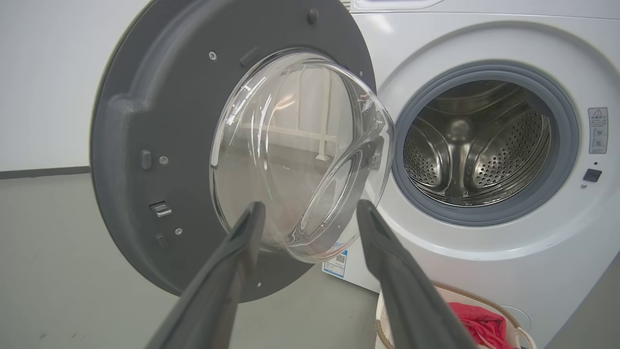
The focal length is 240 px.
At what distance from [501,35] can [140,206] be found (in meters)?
0.588

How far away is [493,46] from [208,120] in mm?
499

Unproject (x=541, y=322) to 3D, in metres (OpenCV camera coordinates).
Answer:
(0.513, 0.303, 0.492)

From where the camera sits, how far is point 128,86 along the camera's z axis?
18.0cm

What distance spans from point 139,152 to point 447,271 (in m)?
0.661

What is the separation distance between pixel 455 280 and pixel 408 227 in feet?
0.552

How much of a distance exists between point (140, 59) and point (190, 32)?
0.148 ft

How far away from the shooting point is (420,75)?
1.553 ft

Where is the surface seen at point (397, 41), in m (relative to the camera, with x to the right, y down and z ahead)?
(0.175, -0.290, 0.464)

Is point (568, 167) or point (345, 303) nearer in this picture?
point (568, 167)

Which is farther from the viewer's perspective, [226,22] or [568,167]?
[568,167]

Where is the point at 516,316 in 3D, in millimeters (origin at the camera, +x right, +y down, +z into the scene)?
(474, 300, 517)

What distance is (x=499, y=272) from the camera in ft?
1.679

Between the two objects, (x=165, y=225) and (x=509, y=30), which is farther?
(x=509, y=30)

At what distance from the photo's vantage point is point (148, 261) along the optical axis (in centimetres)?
21.9

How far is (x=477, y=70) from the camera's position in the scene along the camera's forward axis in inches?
16.96

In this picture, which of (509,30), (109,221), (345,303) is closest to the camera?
(109,221)

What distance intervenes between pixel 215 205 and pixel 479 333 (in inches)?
21.91

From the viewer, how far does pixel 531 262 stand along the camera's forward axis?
475 mm

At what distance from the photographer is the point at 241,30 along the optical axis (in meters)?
0.214

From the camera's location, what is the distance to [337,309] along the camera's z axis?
633mm

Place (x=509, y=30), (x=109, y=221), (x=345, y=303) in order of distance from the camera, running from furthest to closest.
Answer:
(x=345, y=303) → (x=509, y=30) → (x=109, y=221)

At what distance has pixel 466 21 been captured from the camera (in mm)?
405
